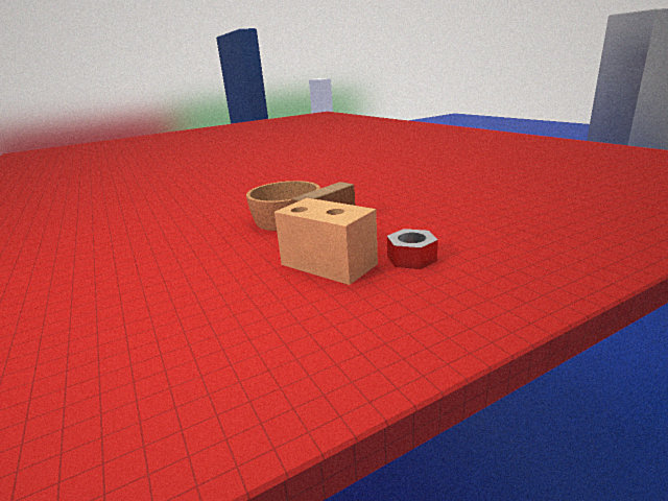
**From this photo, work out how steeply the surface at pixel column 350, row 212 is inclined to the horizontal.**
Approx. 1°.

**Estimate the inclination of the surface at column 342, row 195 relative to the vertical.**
Approx. 1°.

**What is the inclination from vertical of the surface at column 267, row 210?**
Approx. 5°.

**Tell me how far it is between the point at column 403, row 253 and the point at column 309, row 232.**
Approx. 81 mm.

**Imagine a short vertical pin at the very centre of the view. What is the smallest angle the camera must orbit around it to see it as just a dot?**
Approx. 66°.

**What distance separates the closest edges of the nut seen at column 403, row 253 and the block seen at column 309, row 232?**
Approx. 12 mm.

